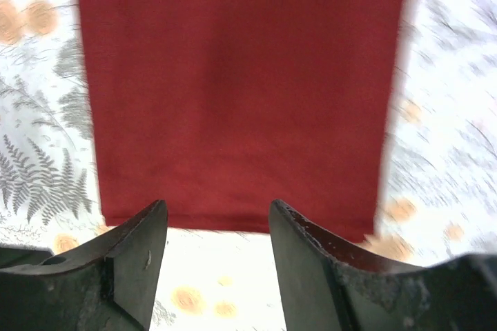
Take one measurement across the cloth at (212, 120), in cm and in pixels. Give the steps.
Actual size ~ 24.7 cm
Opposite edges: (93, 120), (385, 120)
Size in the image = 385 - 93 = 292 px
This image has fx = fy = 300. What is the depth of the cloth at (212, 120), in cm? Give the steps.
Distance = focal length * actual size / size in the image = 300 * 24.7 / 292 = 25.4 cm
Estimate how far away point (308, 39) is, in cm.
21.6
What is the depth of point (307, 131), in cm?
23.7
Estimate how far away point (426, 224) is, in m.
0.24
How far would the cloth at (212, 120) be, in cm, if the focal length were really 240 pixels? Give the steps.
Distance = focal length * actual size / size in the image = 240 * 24.7 / 292 = 20.3 cm
